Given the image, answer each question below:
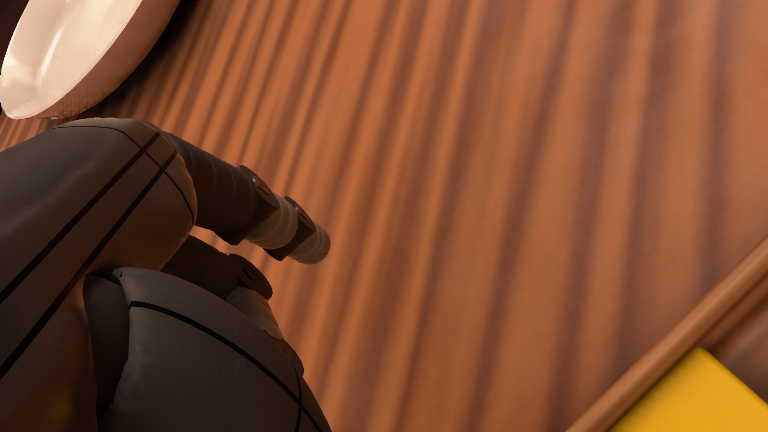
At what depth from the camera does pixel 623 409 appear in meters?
0.177

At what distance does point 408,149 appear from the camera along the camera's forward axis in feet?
0.971

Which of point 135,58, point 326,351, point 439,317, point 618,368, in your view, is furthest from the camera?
point 135,58

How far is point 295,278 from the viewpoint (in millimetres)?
307

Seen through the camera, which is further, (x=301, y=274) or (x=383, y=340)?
(x=301, y=274)

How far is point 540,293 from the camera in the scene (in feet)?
0.755

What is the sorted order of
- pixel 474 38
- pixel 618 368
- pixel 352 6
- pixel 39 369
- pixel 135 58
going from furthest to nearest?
pixel 135 58 > pixel 352 6 > pixel 474 38 > pixel 618 368 > pixel 39 369

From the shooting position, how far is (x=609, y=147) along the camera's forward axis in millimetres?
236

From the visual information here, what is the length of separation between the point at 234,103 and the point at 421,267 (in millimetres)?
189

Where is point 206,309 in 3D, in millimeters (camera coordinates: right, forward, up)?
(-21, 80, -11)

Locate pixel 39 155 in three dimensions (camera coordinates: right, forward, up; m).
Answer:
(-0.045, 0.088, 0.008)

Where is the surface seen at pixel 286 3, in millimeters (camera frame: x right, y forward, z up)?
(-59, 408, 128)

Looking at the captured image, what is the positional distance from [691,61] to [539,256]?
0.274 feet

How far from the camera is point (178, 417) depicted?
7.3 cm

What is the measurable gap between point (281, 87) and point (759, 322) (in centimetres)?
26.9

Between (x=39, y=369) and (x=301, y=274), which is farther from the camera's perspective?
(x=301, y=274)

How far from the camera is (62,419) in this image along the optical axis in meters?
0.062

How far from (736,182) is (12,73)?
54.5 centimetres

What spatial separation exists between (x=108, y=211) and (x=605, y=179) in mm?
184

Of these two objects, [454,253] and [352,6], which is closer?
[454,253]

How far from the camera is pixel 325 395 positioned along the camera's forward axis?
26.9 centimetres

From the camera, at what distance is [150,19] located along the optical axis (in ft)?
1.459

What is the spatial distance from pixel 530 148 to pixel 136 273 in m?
0.199
